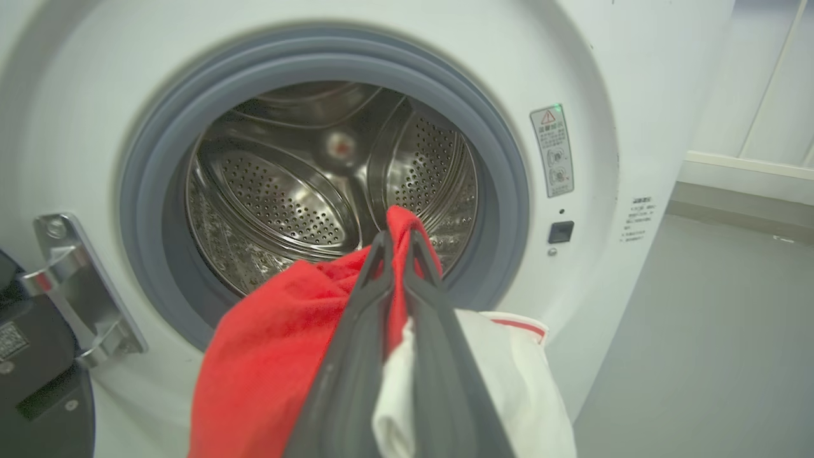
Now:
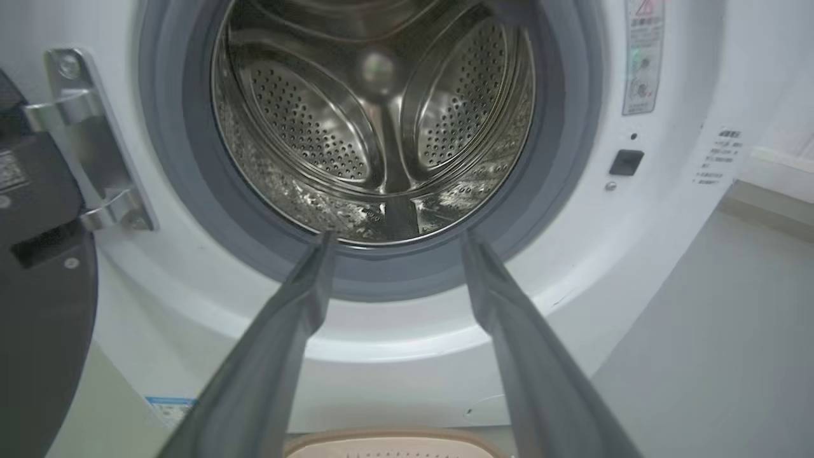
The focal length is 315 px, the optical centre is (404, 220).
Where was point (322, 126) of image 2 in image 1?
[294, 200]
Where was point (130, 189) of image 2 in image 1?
[119, 321]
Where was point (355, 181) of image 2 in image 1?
[333, 246]
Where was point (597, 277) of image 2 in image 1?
[558, 329]
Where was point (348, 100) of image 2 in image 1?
[315, 176]
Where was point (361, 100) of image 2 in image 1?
[328, 175]
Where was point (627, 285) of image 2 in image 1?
[587, 331]
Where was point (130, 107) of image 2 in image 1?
[114, 253]
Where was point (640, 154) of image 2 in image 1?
[570, 223]
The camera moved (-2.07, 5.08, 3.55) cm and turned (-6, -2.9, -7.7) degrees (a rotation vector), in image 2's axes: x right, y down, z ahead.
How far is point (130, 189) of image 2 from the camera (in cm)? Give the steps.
In image 1: (119, 321)
Lens distortion: too large to triangulate
Depth ~ 24.6 cm
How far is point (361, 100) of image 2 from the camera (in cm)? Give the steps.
In image 1: (328, 175)
Lens distortion: small
With the camera's turn undone = (328, 175) rotated by (6, 2.9, 7.7) degrees = (352, 133)
Shift in y = 133 - 100 = 33 px
Pixels from centre = 133 - 220 = -87 px
Depth = (focal length * move down - pixels from centre * move ahead) / shift = (315 * 5.08 - (-87) * 3.55) / 33 = (1600.2 - (-308.85)) / 33 = 1909.05 / 33 = 57.9 cm
